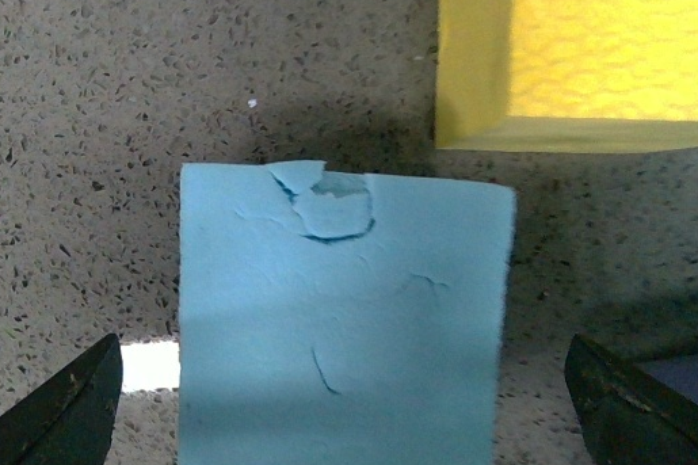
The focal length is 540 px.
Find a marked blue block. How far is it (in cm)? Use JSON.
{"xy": [344, 294], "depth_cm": 9.4}
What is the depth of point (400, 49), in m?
0.145
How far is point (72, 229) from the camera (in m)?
0.155
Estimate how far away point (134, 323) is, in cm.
15.6
